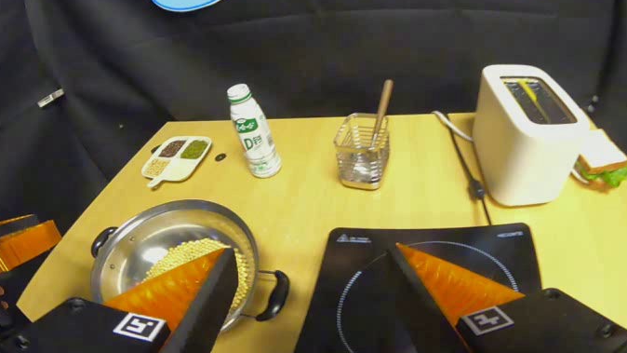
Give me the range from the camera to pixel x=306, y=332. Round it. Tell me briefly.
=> The camera sees pixel x=306, y=332 at a depth of 0.30 meters.
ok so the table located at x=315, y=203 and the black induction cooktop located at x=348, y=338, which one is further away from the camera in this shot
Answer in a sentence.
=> Of the table located at x=315, y=203 and the black induction cooktop located at x=348, y=338, the one with the larger depth is the table.
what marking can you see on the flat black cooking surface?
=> it has a thin, light-colored circle outline on it.
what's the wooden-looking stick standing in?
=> the wire basket
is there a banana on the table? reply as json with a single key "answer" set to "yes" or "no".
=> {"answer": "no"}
